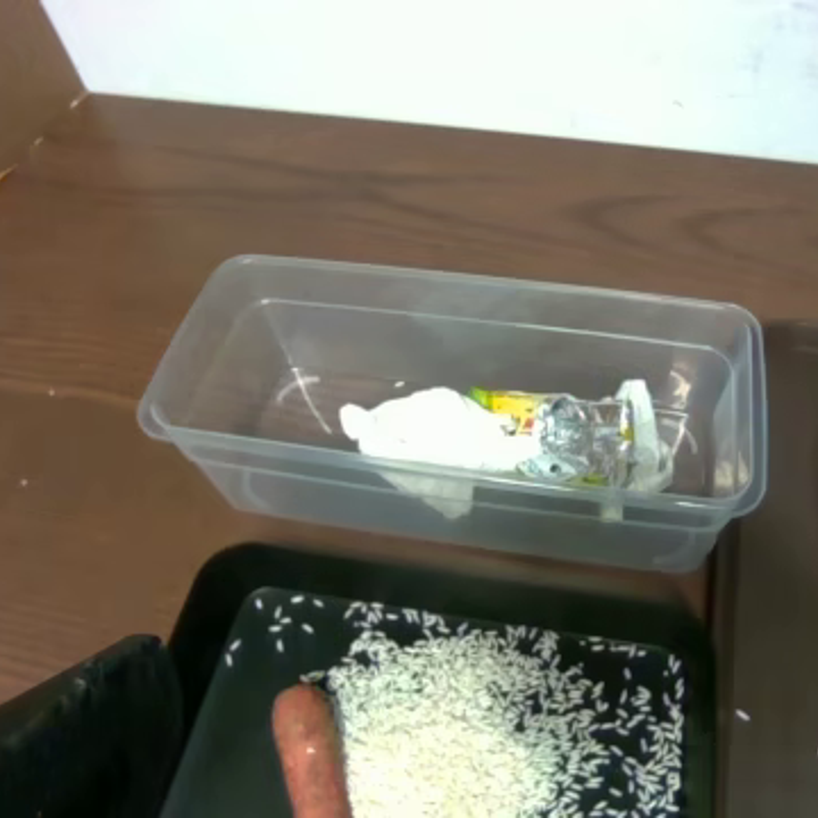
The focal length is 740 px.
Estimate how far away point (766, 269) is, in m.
0.561
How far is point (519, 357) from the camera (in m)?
0.464
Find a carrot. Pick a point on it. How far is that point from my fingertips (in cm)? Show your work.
Where the fingertips would meet: pixel (514, 671), depth ~ 9.5 cm
Carrot: pixel (310, 753), depth ~ 34.4 cm
Ahead = object depth - fingertip depth = 34.4 - 9.5 = 24.9 cm
Right of the fingertips ~ -9.8 cm
Down from the fingertips ~ 12.7 cm
Total distance = sqrt(ahead**2 + right**2 + down**2) = sqrt(24.9**2 + (-9.8)**2 + 12.7**2) = 29.6 cm
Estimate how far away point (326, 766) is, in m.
0.343
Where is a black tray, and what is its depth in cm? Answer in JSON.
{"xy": [228, 666], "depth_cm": 39.3}
